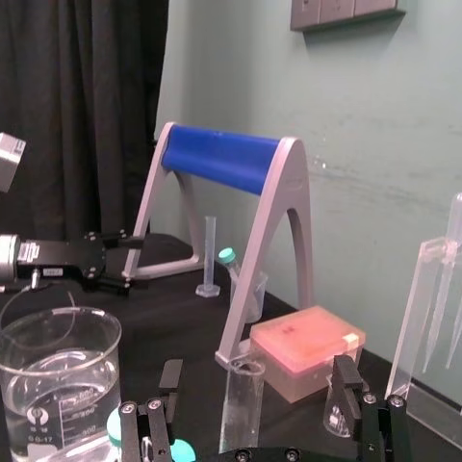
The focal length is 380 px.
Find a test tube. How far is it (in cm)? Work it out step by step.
Pixel: (241, 405)
Edge pixels: (223, 402), (261, 406)
Span in the image = sqrt((261 - 223)^2 + (406 - 402)^2) = 38 px
Physical span ≈ 1.9 cm
Distance = focal length * physical span / span in the image = 380 * 1.9 / 38 = 19.0 cm
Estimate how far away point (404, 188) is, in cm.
71.9
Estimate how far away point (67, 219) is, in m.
1.111
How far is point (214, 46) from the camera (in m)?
1.144
